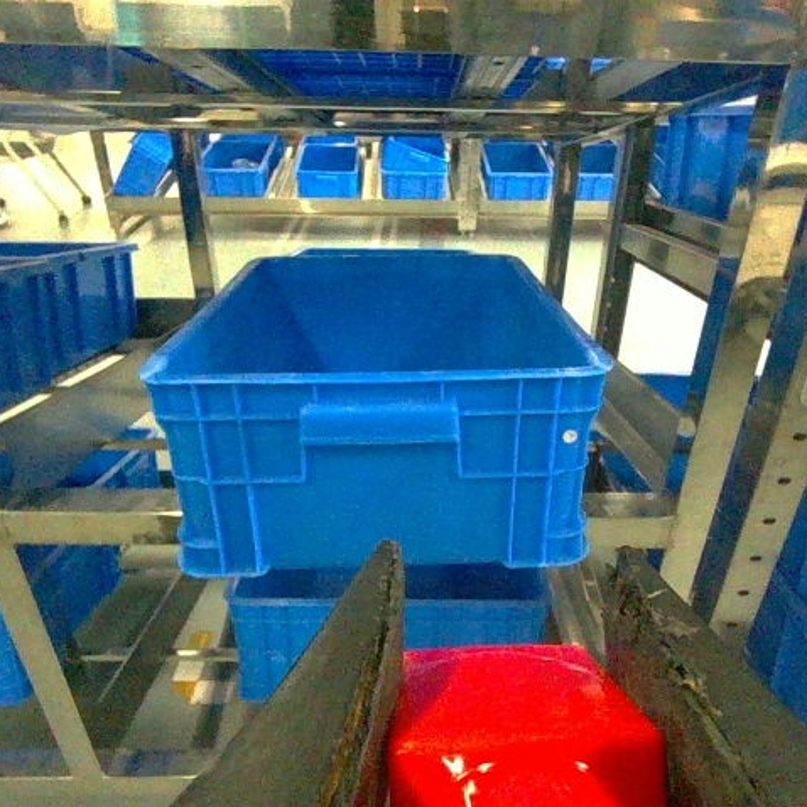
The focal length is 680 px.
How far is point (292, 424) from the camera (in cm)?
45.3
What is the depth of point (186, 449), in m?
0.464
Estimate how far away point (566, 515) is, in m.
0.504
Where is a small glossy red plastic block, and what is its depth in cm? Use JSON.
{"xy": [522, 726], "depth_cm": 7.5}
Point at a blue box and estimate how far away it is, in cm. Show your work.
Pixel: (350, 400)
Opposite edges: (155, 416), (599, 403)
Size in the image = √((599 − 155)² + (416 − 403)²) = 444 px
Real size ≈ 30.2 cm
Distance from the camera = focal length × real size ÷ size in the image = 680 × 30.2 ÷ 444 = 46.3 cm
